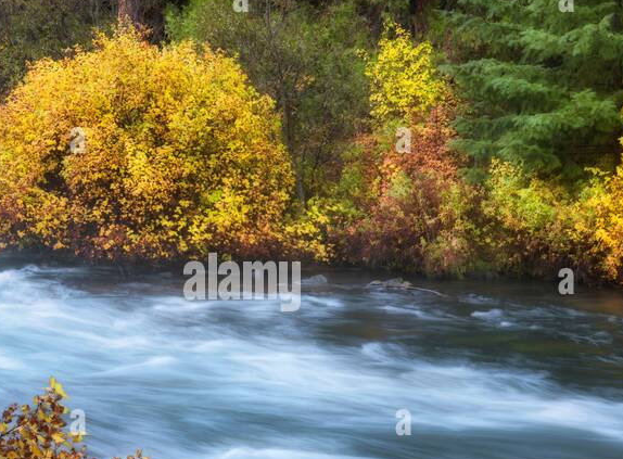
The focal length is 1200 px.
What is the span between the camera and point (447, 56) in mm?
22939

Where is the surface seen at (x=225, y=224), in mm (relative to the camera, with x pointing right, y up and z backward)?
(-1410, 86, -19595)

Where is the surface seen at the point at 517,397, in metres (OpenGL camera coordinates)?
(2.23, -1.83, -13.05)

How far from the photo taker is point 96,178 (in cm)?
1969

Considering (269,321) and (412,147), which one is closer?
(269,321)

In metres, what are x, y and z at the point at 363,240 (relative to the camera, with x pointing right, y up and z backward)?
(0.89, -0.20, -20.87)

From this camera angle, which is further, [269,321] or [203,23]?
[203,23]

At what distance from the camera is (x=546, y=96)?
2026 cm

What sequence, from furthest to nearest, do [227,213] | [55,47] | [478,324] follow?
1. [55,47]
2. [227,213]
3. [478,324]

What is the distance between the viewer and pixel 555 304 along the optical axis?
17880 millimetres

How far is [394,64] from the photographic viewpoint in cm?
2284

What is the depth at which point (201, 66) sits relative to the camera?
2062 centimetres

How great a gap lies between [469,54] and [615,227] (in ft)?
20.0

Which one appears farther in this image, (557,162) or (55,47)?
(55,47)

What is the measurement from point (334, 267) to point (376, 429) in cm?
940

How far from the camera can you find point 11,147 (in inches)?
797

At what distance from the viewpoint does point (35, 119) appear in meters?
20.0

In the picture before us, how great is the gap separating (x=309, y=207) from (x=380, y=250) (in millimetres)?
1470

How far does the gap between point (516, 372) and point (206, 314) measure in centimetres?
521

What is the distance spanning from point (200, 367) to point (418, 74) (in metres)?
10.1

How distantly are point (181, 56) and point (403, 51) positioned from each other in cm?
457

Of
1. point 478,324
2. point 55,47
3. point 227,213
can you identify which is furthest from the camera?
point 55,47

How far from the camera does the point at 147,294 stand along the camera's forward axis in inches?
744
